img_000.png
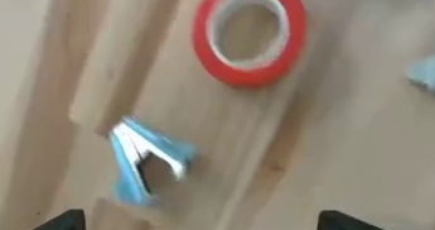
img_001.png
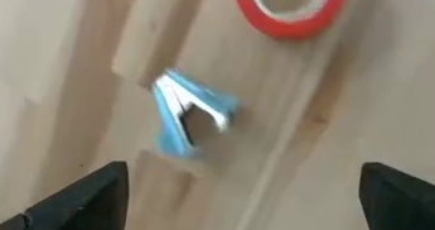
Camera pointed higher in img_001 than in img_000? No
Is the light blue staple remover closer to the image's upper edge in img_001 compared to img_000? Yes
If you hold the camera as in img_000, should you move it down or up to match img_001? Down
